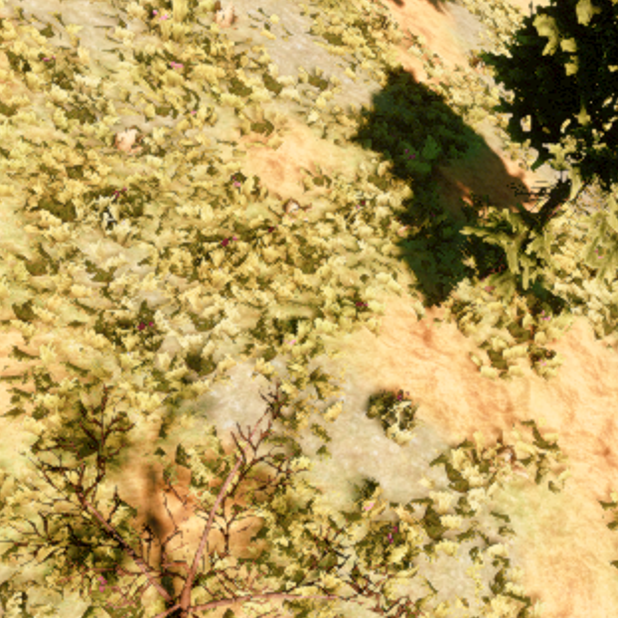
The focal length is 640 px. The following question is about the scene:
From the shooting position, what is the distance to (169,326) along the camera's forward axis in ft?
25.2

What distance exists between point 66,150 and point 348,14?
20.3ft

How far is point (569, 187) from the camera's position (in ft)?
24.7

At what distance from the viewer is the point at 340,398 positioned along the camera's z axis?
7.39m

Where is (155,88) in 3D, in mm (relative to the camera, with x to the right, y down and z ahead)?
(-1989, -2939, 9927)

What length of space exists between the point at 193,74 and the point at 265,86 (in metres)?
1.00

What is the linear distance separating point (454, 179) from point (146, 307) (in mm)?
5476

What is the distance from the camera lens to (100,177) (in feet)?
27.9

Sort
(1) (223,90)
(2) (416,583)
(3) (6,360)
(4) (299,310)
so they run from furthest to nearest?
(1) (223,90) > (4) (299,310) > (3) (6,360) > (2) (416,583)

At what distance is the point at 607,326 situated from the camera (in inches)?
370

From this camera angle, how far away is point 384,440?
23.4 feet

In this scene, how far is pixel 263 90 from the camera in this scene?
10.2 metres

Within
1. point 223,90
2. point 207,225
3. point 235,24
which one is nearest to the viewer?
point 207,225

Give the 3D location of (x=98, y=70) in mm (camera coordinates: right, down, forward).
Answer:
(-2702, -3092, 9848)

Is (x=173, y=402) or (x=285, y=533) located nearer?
(x=285, y=533)

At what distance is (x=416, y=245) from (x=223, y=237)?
269cm

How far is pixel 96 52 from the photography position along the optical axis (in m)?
10.1

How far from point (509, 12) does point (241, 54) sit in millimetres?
9226

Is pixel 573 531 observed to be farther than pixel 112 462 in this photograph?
Yes

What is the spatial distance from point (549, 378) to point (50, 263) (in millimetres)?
6300

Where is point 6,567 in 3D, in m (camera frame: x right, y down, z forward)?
(-2.59, 2.30, 5.80)

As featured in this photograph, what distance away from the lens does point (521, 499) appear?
282 inches

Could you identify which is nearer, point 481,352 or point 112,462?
point 112,462
